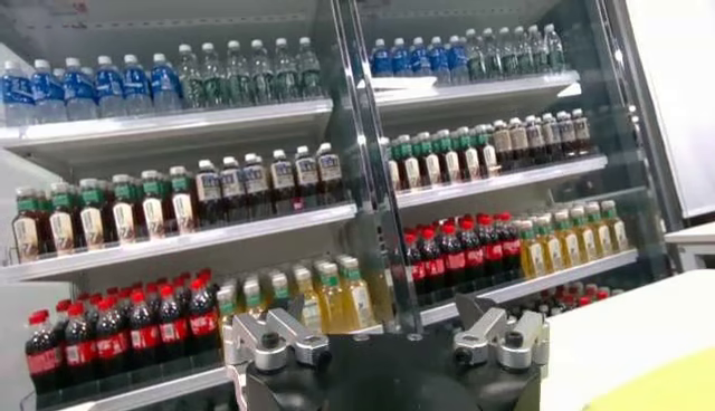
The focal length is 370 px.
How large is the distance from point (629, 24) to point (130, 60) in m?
2.491

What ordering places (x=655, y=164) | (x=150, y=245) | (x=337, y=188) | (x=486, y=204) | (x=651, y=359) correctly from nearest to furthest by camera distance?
(x=651, y=359), (x=150, y=245), (x=337, y=188), (x=486, y=204), (x=655, y=164)

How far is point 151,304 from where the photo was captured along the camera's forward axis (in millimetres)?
931

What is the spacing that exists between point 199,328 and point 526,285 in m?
0.978

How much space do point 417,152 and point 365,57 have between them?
1.122 feet

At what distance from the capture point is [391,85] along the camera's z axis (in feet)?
3.824

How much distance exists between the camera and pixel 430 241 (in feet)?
3.810

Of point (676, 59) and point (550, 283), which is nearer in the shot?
point (550, 283)

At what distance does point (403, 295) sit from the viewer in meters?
0.993

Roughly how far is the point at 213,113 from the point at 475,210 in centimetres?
105.4

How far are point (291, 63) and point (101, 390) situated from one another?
1012 millimetres

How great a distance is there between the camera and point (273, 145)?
48.69 inches

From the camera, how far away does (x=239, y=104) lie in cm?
108.2

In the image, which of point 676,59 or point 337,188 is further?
point 676,59

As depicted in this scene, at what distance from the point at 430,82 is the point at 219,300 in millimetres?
927

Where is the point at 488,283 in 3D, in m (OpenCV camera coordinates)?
(0.413, 0.239, 1.185)

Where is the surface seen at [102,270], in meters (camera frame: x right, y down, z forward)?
(-0.827, 0.197, 1.160)

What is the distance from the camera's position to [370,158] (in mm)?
1020

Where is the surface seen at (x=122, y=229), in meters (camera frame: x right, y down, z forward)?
(-0.612, 0.052, 0.932)

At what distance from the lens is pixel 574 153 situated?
4.492 ft

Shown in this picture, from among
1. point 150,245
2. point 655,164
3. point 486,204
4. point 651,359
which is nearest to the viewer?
point 651,359

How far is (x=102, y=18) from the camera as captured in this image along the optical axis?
108.9 centimetres

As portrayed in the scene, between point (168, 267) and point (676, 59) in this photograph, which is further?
point (676, 59)
